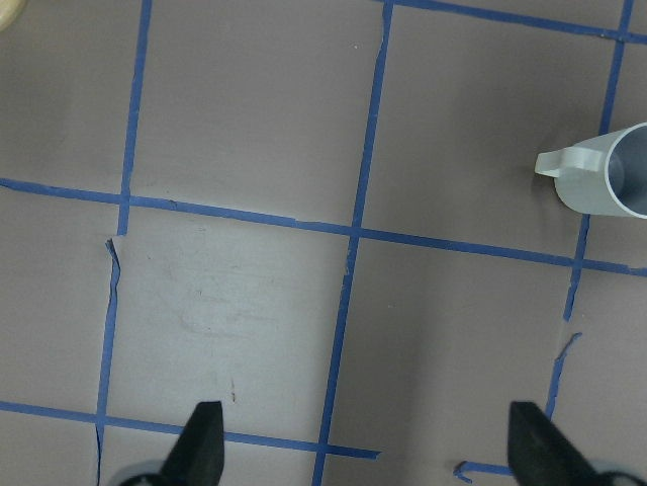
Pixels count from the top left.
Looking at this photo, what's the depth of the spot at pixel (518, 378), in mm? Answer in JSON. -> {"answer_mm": 507}
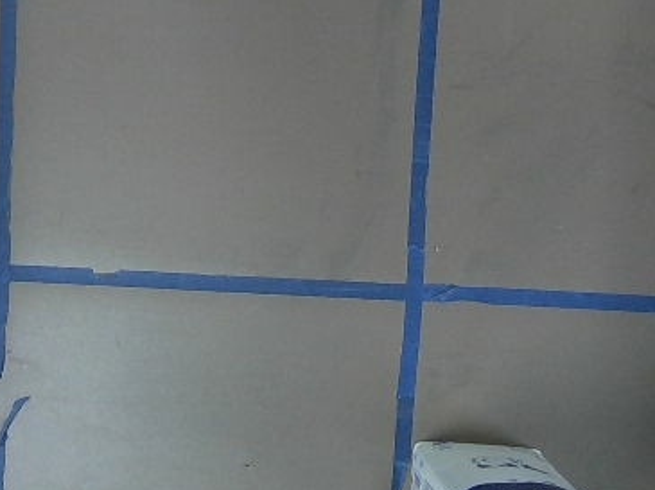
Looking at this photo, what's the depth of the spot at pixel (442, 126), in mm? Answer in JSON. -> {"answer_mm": 487}
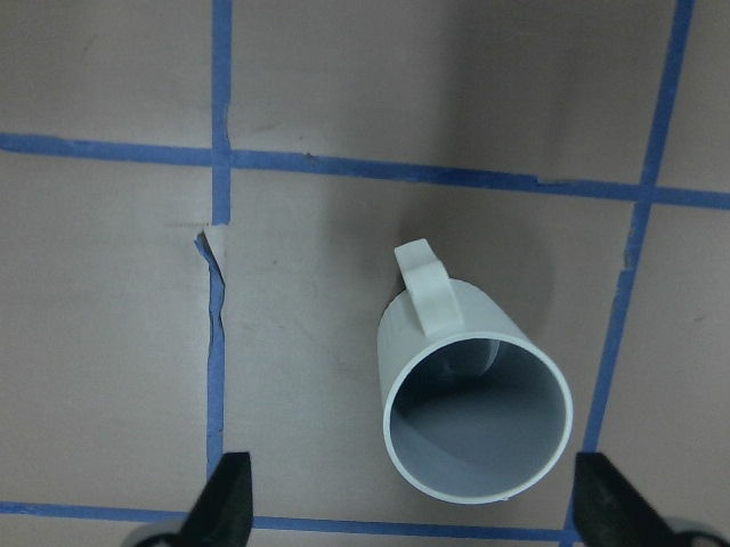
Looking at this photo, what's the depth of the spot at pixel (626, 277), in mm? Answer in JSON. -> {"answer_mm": 294}
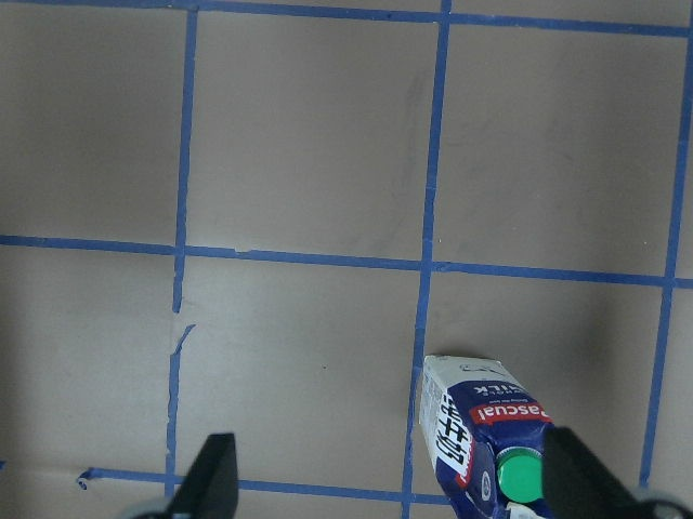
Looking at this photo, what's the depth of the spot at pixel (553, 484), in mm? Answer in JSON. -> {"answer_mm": 137}
